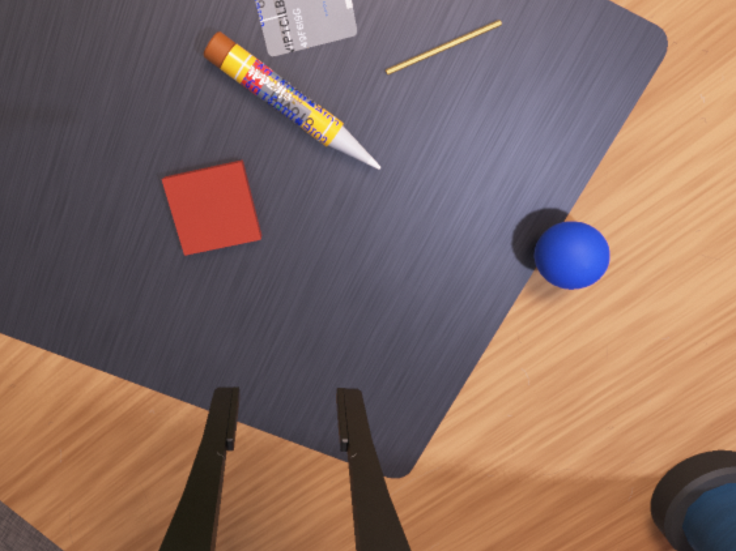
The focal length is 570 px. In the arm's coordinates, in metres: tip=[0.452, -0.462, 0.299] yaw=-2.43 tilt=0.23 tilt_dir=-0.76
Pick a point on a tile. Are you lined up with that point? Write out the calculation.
Tile: pixel (212, 208)
Spot straight below the gripper: (298, 198)
Gap right in the image ~ -0.053 m
Gap up in the image ~ -0.005 m
Image right, in the arm's axes = (cos(yaw), sin(yaw)) = (cos(-2.43), sin(-2.43)) = (-0.757, -0.653)
Image up, in the arm's axes = (-sin(yaw), cos(yaw)) = (0.653, -0.757)
Move = gap right * image right + gap up * image up = -0.053 * (-0.757, -0.653) + (-0.005) * (0.653, -0.757) = (0.037, 0.038) m
Goal = tip + move = (0.452, -0.462) + (0.037, 0.038) = (0.489, -0.424) m
Length of the move = sqrt(0.037**2 + 0.038**2) = 0.053 m
Lined up (within 0.02 m)? 0.053 >= 0.02, so no
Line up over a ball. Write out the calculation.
Ball: pixel (571, 255)
Spot straight below the gripper: (298, 198)
Gap right in the image ~ 0.163 m
Gap up in the image ~ -0.021 m
Image right, in the arm's axes = (cos(yaw), sin(yaw)) = (cos(-2.43), sin(-2.43)) = (-0.757, -0.653)
Image up, in the arm's axes = (-sin(yaw), cos(yaw)) = (0.653, -0.757)
Move = gap right * image right + gap up * image up = 0.163 * (-0.757, -0.653) + (-0.021) * (0.653, -0.757) = (-0.137, -0.091) m
Goal = tip + move = (0.452, -0.462) + (-0.137, -0.091) = (0.315, -0.553) m
Length of the move = sqrt((-0.137)**2 + (-0.091)**2) = 0.164 m
Lined up already (within 0.02 m)? 0.164 >= 0.02, so no
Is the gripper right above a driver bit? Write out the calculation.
Driver bit: pixel (443, 47)
Spot straight below the gripper: (298, 198)
Gap right in the image ~ 0.084 m
Gap up in the image ~ 0.094 m
Image right, in the arm's axes = (cos(yaw), sin(yaw)) = (cos(-2.43), sin(-2.43)) = (-0.757, -0.653)
Image up, in the arm's axes = (-sin(yaw), cos(yaw)) = (0.653, -0.757)
Move = gap right * image right + gap up * image up = 0.084 * (-0.757, -0.653) + 0.094 * (0.653, -0.757) = (-0.002, -0.126) m
Goal = tip + move = (0.452, -0.462) + (-0.002, -0.126) = (0.450, -0.588) m
Length of the move = sqrt((-0.002)**2 + (-0.126)**2) = 0.126 m
Lined up (within 0.02 m)? 0.126 >= 0.02, so no
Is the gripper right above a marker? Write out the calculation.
Marker: pixel (283, 97)
Spot straight below the gripper: (298, 198)
Gap right in the image ~ -0.010 m
Gap up in the image ~ 0.064 m
Image right, in the arm's axes = (cos(yaw), sin(yaw)) = (cos(-2.43), sin(-2.43)) = (-0.757, -0.653)
Image up, in the arm's axes = (-sin(yaw), cos(yaw)) = (0.653, -0.757)
Move = gap right * image right + gap up * image up = -0.010 * (-0.757, -0.653) + 0.064 * (0.653, -0.757) = (0.049, -0.042) m
Goal = tip + move = (0.452, -0.462) + (0.049, -0.042) = (0.501, -0.504) m
Length of the move = sqrt(0.049**2 + (-0.042)**2) = 0.065 m
Lined up (within 0.02 m)? 0.065 >= 0.02, so no
